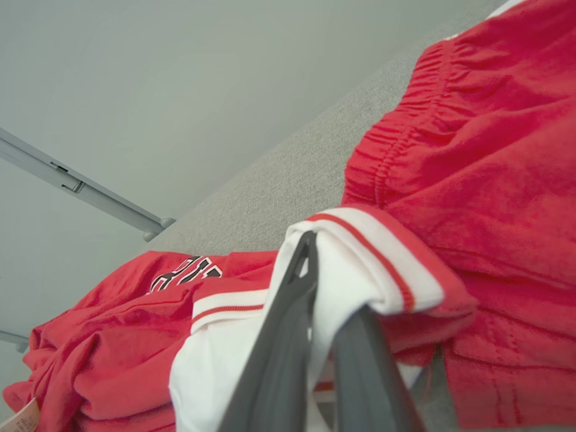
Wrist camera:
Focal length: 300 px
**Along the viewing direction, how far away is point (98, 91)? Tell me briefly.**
0.536 m or so.

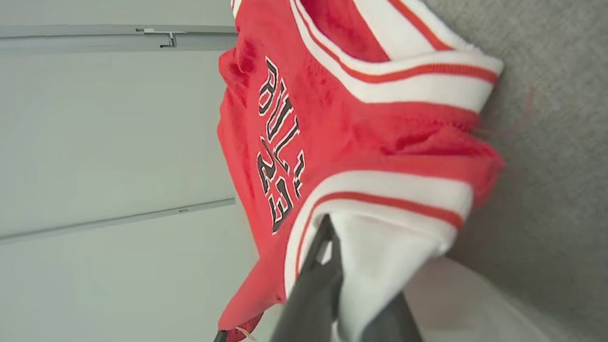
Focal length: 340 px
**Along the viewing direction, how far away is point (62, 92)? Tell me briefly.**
0.824 m or so.

